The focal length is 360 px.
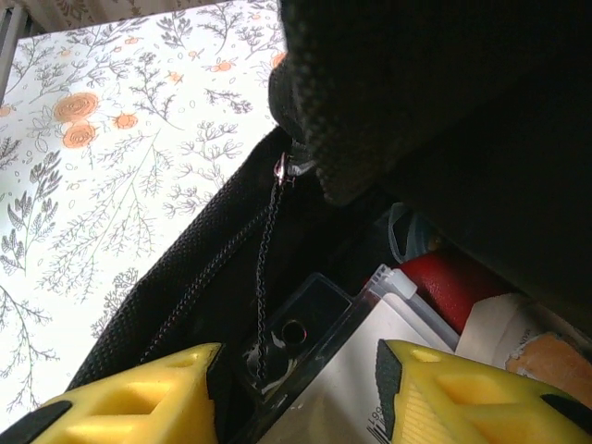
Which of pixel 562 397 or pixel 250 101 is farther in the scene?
pixel 250 101

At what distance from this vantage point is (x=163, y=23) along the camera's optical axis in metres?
0.396

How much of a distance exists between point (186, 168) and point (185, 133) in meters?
0.039

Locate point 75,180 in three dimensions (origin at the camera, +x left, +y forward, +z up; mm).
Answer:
(171, 274, 31)

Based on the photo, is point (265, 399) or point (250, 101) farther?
point (250, 101)

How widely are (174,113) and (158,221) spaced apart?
11.3 cm

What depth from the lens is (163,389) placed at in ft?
0.232

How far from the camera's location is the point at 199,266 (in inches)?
4.48

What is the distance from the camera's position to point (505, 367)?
0.108 metres

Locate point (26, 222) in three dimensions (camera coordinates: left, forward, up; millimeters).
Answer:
(194, 254, -1)

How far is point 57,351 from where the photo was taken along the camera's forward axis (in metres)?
0.203

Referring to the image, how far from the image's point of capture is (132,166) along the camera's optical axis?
0.280 meters

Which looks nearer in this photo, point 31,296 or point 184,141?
point 31,296

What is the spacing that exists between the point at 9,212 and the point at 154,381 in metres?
0.264

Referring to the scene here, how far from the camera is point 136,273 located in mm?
229

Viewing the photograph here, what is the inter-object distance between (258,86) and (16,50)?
0.272 meters

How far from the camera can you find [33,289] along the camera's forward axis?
0.225 m
